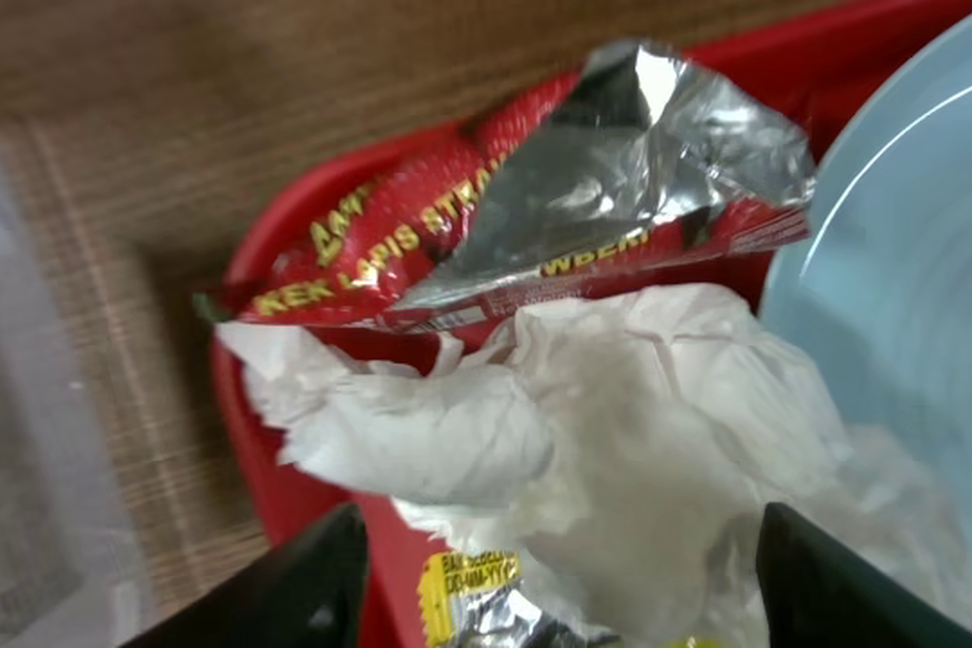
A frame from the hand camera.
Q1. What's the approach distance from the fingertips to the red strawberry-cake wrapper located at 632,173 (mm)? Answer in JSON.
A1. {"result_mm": 18}

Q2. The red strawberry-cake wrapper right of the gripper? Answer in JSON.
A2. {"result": true}

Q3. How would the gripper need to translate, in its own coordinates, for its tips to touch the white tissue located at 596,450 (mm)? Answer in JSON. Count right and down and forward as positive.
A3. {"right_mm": 6, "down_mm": -9, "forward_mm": 9}

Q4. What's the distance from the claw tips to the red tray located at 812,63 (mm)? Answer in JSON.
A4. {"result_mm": 114}

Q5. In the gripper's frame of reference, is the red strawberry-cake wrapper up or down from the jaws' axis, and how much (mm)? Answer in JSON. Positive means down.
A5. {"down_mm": -54}

